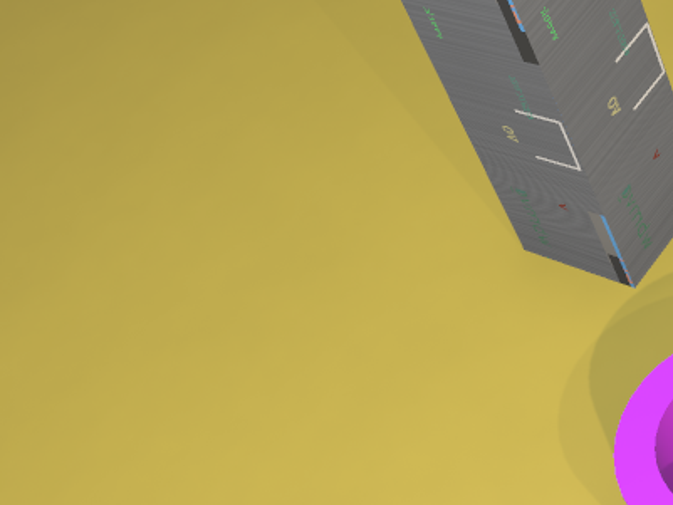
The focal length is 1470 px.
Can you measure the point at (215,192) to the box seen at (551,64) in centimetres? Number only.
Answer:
32.3
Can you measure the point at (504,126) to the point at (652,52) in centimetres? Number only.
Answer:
7.4
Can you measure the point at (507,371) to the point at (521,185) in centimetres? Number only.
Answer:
8.8
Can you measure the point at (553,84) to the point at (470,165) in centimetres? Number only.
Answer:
19.6
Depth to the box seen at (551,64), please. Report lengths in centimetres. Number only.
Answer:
60.2
